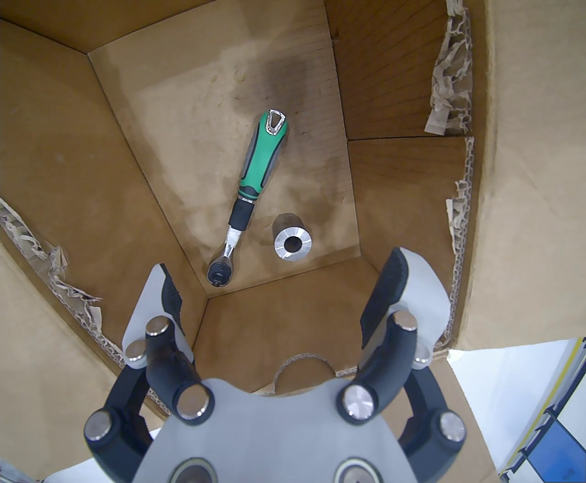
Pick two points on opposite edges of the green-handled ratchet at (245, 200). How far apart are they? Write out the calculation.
True size ≈ 20.0 cm
Opposite edges: (216, 287), (277, 110)
Apparent size = √((277 - 216)² + (287 - 110)²) = 187 px
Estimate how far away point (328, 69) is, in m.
0.205
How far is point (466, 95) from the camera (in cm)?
9.1
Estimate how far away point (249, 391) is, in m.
0.180
